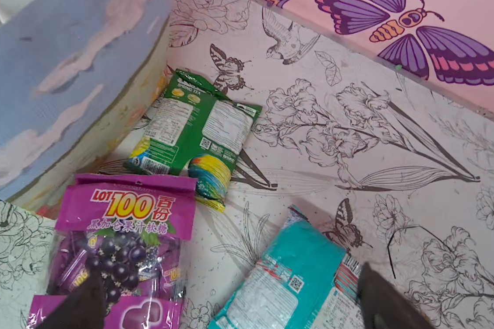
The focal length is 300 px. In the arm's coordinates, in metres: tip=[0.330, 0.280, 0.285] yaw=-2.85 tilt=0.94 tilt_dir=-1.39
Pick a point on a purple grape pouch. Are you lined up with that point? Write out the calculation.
Purple grape pouch: pixel (123, 257)
Going straight down, the gripper lands at: (189, 284)
Offset right in the picture ≈ -0.067 m
Offset up in the picture ≈ 0.021 m
Picture right, in the arm's axes = (cos(yaw), sin(yaw)) = (cos(-2.85), sin(-2.85)) = (-0.958, -0.287)
Picture up, in the arm's axes = (-sin(yaw), cos(yaw)) = (0.287, -0.958)
Move = offset right × picture right + offset up × picture up = -0.067 × (-0.958, -0.287) + 0.021 × (0.287, -0.958) = (0.070, -0.001) m
Target = tip + move = (0.330, 0.280) + (0.070, -0.001) = (0.400, 0.279) m
Distance to move = √(0.070² + (-0.001)²) = 0.070 m
Lined up (within 0.02 m)? 0.070 ≥ 0.02, so no
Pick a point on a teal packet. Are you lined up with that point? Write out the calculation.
Teal packet: pixel (297, 303)
Going straight down, the gripper lands at: (189, 284)
Offset right in the picture ≈ 0.103 m
Offset up in the picture ≈ -0.016 m
Picture right, in the arm's axes = (cos(yaw), sin(yaw)) = (cos(-2.85), sin(-2.85)) = (-0.958, -0.287)
Picture up, in the arm's axes = (-sin(yaw), cos(yaw)) = (0.287, -0.958)
Move = offset right × picture right + offset up × picture up = 0.103 × (-0.958, -0.287) + (-0.016) × (0.287, -0.958) = (-0.103, -0.014) m
Target = tip + move = (0.330, 0.280) + (-0.103, -0.014) = (0.227, 0.266) m
Distance to move = √((-0.103)² + (-0.014)²) = 0.104 m
Lined up (within 0.02 m)? 0.104 ≥ 0.02, so no
